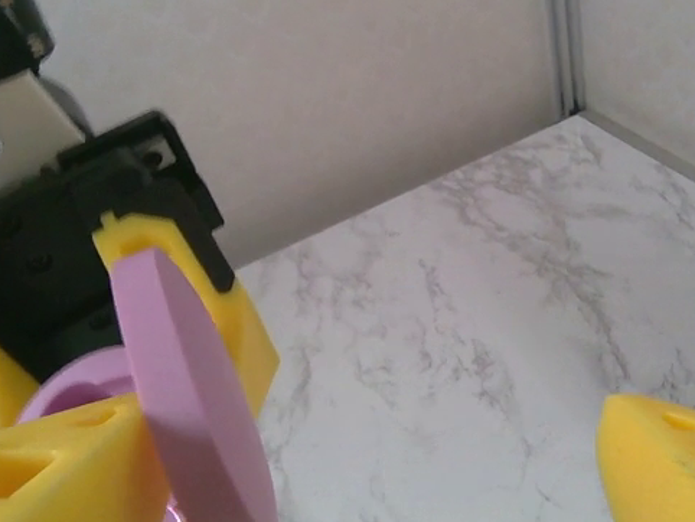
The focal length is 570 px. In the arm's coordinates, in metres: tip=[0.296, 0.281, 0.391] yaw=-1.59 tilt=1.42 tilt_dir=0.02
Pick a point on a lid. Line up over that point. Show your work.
Lid: pixel (191, 398)
Spot straight below the gripper: below the image
Error right in the image ≈ -0.025 m
Error up in the image ≈ -0.005 m (measured parallel to the ground, though from here the point appears above the landing spot)
Image right, in the arm's axes = (cos(yaw), sin(yaw)) = (cos(-1.59), sin(-1.59)) = (-0.019, -1.000)
Image up, in the arm's axes = (-sin(yaw), cos(yaw)) = (1.000, -0.019)
Move = error right × image right + error up × image up = -0.025 × (-0.019, -1.000) + (-0.005) × (1.000, -0.019) = (-0.005, 0.025) m
Goal = tip + move = (0.296, 0.281) + (-0.005, 0.025) = (0.291, 0.306) m
Distance to move = √((-0.005)² + 0.025²) = 0.025 m
Lined up before the move (within 0.02 m)? 0.025 ≥ 0.02, so no
